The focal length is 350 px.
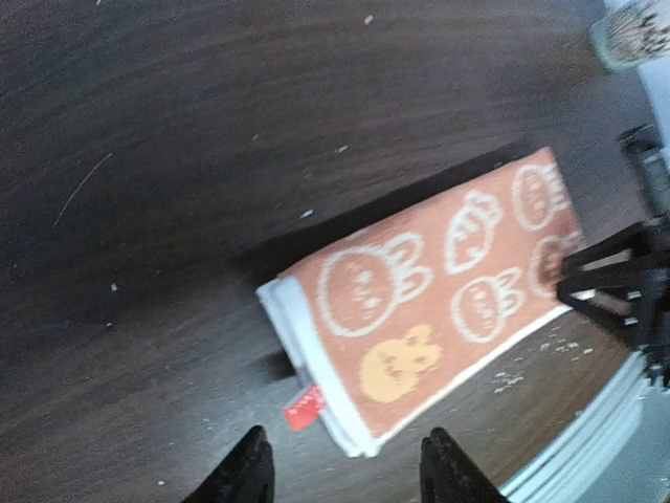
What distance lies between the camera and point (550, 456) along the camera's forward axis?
282 millimetres

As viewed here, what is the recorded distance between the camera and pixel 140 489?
6.62 inches

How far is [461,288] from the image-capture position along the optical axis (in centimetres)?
22.3

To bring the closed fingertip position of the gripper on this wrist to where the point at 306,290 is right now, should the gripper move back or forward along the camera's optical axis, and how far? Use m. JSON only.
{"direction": "forward", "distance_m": 0.095}

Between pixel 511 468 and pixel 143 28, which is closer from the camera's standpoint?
pixel 143 28

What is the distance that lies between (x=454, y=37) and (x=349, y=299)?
23.6 cm

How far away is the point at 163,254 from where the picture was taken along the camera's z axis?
180 millimetres

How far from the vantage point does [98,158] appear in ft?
0.547

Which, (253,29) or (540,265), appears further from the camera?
(540,265)

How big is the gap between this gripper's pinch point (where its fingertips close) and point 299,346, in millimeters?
96

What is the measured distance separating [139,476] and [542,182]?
1.176ft

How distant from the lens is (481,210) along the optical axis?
22.7cm

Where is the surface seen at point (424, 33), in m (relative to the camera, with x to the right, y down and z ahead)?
(0.065, -0.183, 0.238)

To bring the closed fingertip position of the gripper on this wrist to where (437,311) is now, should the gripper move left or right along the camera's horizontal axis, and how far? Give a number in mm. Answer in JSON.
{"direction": "right", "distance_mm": 58}

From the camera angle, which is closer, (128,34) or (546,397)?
(128,34)

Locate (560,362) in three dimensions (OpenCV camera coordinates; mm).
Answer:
(205, 95, 282)

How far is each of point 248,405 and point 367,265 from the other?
4.30 inches

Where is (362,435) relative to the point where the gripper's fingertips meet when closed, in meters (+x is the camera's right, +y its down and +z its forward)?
(0.010, 0.051, 0.100)

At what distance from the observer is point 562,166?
285 millimetres

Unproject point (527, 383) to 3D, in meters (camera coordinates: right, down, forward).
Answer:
(0.159, 0.106, 0.266)

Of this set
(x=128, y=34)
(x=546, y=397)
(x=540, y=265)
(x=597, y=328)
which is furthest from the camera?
(x=597, y=328)

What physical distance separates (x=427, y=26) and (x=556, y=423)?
0.385 m

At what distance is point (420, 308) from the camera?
212 mm

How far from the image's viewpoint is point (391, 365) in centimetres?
20.4

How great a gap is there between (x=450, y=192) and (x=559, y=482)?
342 mm

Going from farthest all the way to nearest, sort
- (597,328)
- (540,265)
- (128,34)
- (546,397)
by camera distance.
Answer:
(597,328) > (546,397) > (540,265) > (128,34)

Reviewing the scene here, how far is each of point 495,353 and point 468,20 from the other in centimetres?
28.6
